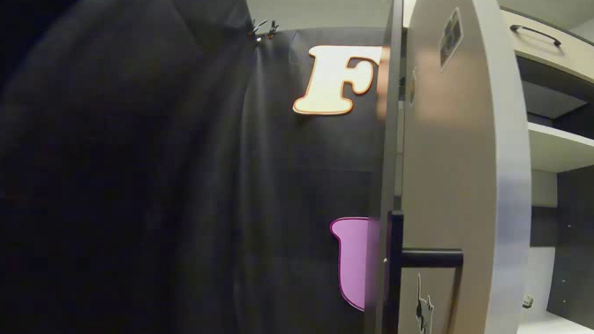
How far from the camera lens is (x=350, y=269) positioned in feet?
2.24

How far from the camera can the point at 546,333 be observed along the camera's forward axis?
0.30m

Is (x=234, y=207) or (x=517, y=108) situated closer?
(x=517, y=108)

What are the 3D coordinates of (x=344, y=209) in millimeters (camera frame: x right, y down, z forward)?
(127, 130, 742)

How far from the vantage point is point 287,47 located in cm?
90.1

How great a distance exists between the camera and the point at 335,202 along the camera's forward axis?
0.75 m

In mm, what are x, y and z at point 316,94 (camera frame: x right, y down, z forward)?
(45, -244, 813)

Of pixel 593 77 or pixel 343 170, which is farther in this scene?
pixel 343 170

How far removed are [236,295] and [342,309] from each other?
0.31m

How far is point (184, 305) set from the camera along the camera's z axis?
604mm

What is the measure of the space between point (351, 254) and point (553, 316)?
1.863 feet

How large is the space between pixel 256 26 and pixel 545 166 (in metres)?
1.06

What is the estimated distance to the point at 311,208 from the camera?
0.76m

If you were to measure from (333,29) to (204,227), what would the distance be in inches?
32.06

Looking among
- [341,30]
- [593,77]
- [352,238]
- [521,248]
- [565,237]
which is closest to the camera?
[521,248]

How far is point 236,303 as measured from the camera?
71.9 centimetres

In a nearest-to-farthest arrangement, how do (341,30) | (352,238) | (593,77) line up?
1. (593,77)
2. (352,238)
3. (341,30)

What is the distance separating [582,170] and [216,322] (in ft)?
3.45

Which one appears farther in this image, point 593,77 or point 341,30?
point 341,30

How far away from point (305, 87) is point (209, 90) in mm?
290

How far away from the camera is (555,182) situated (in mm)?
476

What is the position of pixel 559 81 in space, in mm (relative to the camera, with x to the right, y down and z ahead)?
(455, -227, 343)

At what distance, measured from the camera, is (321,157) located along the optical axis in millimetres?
786
